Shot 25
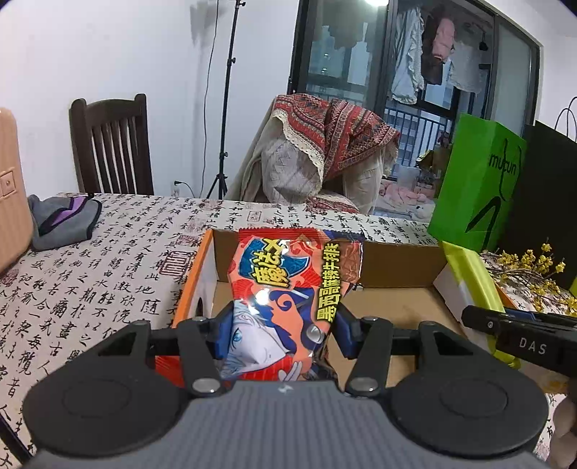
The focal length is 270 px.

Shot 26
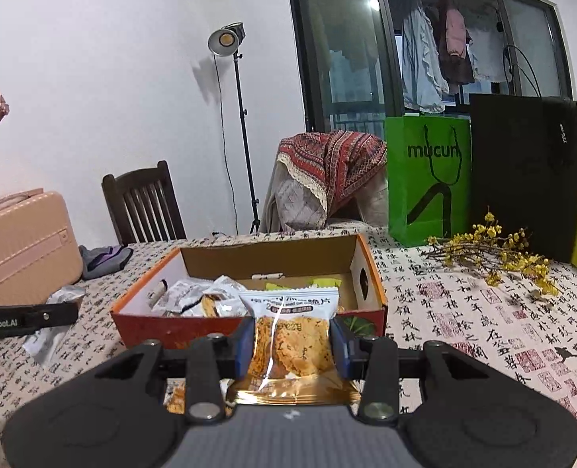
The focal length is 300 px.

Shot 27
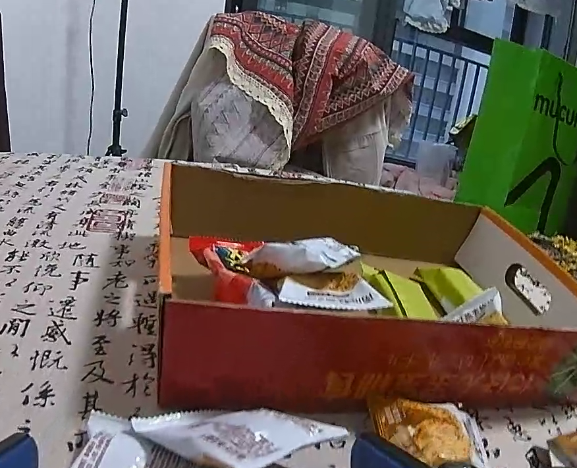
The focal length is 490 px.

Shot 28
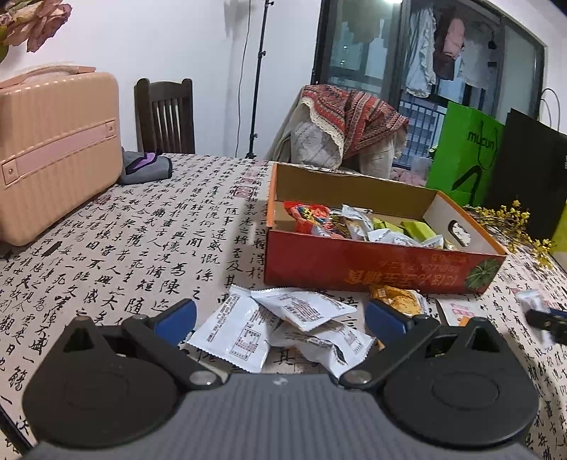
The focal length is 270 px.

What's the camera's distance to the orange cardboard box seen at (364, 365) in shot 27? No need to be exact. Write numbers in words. twenty-five centimetres
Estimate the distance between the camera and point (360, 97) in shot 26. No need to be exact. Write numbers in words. one hundred ninety-four centimetres
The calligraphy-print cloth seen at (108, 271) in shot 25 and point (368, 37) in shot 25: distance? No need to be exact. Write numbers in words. two hundred eight centimetres
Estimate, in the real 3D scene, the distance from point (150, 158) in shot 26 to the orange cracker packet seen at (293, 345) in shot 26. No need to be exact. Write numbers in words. one hundred thirty centimetres
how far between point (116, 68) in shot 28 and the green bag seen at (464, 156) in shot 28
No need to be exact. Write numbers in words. ninety-seven centimetres
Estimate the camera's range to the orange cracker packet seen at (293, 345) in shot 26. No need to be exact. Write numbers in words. twelve centimetres
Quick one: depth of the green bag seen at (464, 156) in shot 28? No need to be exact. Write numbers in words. fifty-one centimetres
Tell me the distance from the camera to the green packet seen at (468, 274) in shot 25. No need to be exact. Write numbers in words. twenty centimetres
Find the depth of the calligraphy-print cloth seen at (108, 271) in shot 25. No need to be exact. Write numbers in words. thirty centimetres
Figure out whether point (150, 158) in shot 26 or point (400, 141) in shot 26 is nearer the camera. point (400, 141) in shot 26
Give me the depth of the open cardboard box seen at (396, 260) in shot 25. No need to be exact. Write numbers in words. thirty-two centimetres
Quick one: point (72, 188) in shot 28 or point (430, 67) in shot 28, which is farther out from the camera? point (430, 67) in shot 28
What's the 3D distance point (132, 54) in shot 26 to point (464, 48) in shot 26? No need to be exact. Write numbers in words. two hundred fifty-three centimetres
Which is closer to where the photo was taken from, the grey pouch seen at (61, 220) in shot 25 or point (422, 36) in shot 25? the grey pouch seen at (61, 220) in shot 25
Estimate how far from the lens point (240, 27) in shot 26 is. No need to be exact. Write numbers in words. one hundred fifty centimetres
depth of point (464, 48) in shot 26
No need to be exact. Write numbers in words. one hundred eighty-eight centimetres
